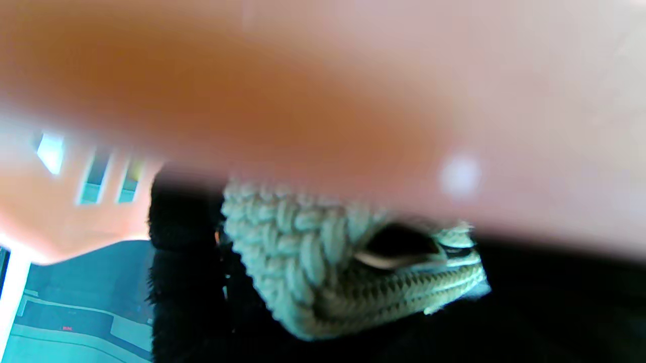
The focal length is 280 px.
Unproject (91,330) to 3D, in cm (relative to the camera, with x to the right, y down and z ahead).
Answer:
(-40.2, 25.9, 47.1)

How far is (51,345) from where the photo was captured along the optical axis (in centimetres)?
47.3

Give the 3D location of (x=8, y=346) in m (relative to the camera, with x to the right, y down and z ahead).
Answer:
(-0.562, 0.295, 0.478)

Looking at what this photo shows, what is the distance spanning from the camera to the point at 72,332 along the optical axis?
18.64 inches

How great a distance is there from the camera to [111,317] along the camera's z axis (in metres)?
0.469

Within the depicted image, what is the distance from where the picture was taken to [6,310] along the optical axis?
18.61 inches

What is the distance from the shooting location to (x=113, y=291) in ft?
1.566

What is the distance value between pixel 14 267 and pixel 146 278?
246 mm

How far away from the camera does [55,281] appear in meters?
0.488

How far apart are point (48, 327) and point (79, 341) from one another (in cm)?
6.7

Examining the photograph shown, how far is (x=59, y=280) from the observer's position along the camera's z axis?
19.21 inches

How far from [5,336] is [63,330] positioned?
0.351 ft

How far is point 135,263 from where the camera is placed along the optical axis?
48.0 centimetres
